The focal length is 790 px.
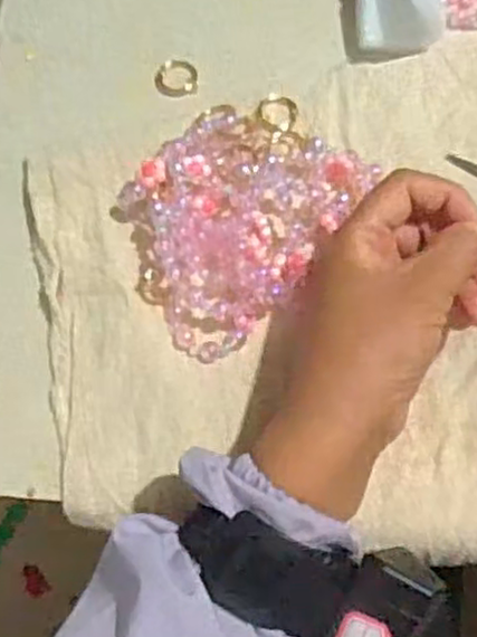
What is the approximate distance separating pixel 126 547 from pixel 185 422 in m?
0.076

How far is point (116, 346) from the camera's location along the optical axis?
1.295 ft

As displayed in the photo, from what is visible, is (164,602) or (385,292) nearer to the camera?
(164,602)

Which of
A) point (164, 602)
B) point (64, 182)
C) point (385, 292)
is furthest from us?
point (64, 182)

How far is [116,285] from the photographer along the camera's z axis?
0.403 m

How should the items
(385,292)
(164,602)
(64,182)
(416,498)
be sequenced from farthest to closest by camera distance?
(64,182) > (416,498) > (385,292) > (164,602)

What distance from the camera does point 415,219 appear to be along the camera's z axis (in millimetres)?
360

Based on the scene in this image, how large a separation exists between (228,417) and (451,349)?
0.376ft

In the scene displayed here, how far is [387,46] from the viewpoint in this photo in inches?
17.05

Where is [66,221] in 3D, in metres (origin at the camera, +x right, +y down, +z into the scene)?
(-0.088, -0.050, 0.418)

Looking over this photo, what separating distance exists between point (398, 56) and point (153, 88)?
138mm

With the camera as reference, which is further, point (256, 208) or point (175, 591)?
point (256, 208)

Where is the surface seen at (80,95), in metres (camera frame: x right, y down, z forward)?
(-0.087, -0.123, 0.448)

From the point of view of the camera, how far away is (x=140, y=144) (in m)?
0.434

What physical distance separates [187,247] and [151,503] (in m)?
0.123

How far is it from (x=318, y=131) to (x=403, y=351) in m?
0.162

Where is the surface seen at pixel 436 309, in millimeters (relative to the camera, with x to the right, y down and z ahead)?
(82, -4, 323)

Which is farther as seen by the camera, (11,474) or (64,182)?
(64,182)

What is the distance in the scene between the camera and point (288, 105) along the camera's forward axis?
0.434 m

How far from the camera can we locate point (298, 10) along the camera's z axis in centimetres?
46.3

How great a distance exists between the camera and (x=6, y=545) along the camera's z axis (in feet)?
2.882

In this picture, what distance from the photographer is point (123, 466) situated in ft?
1.242

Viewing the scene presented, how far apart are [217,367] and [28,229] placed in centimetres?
12.4
